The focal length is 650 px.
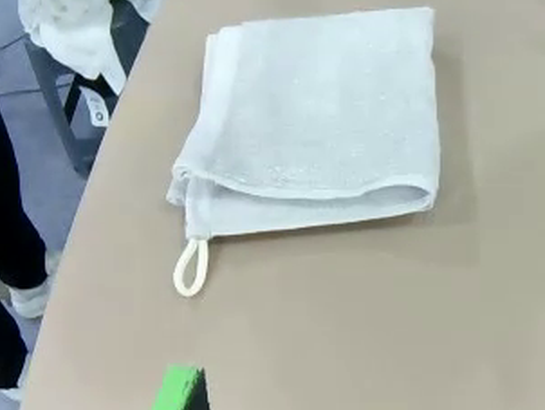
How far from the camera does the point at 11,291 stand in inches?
52.70

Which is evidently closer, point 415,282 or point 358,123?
point 415,282

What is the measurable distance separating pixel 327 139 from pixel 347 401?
179 millimetres

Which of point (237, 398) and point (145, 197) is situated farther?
point (145, 197)

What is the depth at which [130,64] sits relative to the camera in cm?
140.1

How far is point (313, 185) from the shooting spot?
1.387 feet

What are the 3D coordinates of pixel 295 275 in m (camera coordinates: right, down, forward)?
(0.013, 0.043, 0.398)

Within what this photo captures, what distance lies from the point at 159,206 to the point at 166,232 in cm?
2.2

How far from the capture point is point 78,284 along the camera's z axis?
42.8 cm

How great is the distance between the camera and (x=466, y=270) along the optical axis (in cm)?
37.6

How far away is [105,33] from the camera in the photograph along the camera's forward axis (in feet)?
4.396

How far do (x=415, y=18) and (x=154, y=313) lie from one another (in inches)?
11.01

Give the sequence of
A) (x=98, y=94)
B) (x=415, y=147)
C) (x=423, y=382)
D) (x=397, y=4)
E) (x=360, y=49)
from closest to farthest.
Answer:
(x=423, y=382), (x=415, y=147), (x=360, y=49), (x=397, y=4), (x=98, y=94)

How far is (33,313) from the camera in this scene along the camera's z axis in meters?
1.376

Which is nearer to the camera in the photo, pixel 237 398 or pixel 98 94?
pixel 237 398

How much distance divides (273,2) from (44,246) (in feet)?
3.042

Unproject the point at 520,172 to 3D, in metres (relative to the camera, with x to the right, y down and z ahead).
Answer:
(0.162, -0.021, 0.407)

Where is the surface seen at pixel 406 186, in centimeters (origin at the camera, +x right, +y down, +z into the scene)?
(8.5, -1.1, 40.8)

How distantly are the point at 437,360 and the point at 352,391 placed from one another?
0.165 feet

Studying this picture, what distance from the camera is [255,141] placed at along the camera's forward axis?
1.494 feet

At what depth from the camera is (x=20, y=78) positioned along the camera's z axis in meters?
2.012

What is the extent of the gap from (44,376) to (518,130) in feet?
1.168

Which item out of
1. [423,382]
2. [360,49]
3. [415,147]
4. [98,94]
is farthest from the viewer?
[98,94]
